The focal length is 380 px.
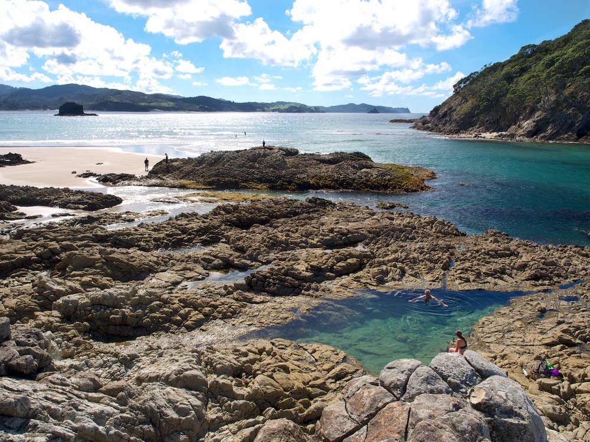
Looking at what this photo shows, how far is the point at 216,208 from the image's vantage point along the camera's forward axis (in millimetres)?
29172

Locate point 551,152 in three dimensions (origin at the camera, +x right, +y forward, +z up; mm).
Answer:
(45411, 68125, 12176)

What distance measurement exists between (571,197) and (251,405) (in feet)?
131

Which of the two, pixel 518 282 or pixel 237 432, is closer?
pixel 237 432

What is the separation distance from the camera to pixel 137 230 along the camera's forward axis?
24406 millimetres

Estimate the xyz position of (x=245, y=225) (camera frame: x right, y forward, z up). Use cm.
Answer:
(-355, 2742, -32)

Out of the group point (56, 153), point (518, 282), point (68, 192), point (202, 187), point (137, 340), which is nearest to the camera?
point (137, 340)

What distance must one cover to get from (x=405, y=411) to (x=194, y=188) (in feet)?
127

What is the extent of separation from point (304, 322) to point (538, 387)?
821 centimetres

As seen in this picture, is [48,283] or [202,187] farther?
[202,187]

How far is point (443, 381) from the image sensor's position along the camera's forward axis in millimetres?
8695

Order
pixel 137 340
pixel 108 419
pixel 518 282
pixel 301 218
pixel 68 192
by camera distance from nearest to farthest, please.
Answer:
pixel 108 419 < pixel 137 340 < pixel 518 282 < pixel 301 218 < pixel 68 192

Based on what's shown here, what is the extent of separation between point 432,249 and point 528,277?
5036 millimetres

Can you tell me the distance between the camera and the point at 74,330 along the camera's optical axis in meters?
13.5

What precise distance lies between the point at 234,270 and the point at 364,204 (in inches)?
753

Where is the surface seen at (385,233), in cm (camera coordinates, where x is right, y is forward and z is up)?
(588, 2497, -82)

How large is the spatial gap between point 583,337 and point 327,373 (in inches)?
397

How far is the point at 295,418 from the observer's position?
10.2 meters

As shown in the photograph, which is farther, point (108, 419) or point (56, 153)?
point (56, 153)

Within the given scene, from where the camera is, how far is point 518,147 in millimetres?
77188

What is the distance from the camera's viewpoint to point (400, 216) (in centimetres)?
2980

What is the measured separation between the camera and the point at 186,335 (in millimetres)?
14688

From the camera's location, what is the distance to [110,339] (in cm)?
1400
